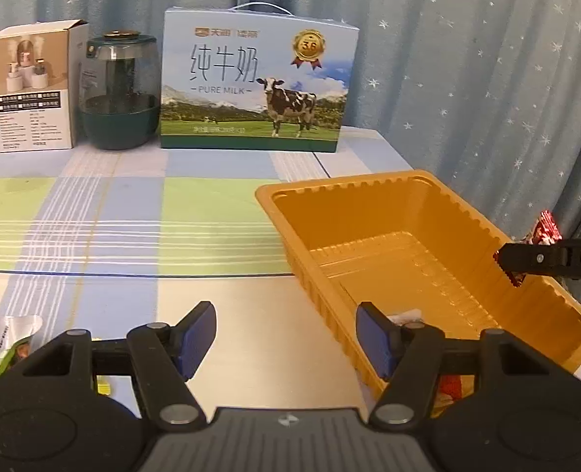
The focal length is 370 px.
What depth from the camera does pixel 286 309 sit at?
0.309 m

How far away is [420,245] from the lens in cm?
40.2

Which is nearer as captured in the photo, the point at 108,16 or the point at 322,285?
the point at 322,285

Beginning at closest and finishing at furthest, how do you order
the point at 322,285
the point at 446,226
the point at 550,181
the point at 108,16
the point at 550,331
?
the point at 322,285 → the point at 550,331 → the point at 446,226 → the point at 108,16 → the point at 550,181

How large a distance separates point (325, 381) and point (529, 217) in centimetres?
105.8

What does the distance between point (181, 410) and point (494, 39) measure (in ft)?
3.340

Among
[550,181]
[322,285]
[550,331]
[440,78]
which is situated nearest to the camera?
[322,285]

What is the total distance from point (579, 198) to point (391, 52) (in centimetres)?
90.8

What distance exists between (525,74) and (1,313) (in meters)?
1.181

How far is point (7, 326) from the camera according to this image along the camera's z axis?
22.1cm

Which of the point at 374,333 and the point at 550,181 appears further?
the point at 550,181

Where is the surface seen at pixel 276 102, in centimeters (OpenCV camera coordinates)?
(-2.0, -19.4, 51.3)

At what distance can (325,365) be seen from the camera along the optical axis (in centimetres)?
26.7

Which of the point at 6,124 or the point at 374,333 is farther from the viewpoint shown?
the point at 6,124

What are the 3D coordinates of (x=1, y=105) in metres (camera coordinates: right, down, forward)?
(-0.431, -0.189, 0.396)

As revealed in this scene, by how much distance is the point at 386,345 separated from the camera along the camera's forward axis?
0.102 metres

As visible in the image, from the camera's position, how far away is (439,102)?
77.3 cm

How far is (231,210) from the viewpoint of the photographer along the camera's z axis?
1.348ft

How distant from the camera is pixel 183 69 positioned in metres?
0.453

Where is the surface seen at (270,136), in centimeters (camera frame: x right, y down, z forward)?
(-3.0, -15.1, 54.2)

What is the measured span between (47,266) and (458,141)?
3.195 ft

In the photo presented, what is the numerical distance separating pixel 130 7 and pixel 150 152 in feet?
1.228

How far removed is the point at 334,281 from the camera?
339 millimetres
